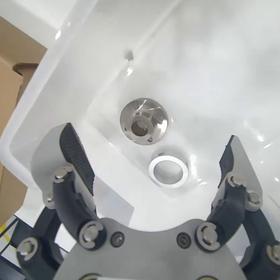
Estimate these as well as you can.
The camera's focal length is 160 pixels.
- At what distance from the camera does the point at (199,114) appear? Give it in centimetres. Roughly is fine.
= 17
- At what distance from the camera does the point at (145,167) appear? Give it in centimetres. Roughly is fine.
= 22
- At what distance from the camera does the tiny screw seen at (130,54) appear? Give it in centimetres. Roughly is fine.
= 16
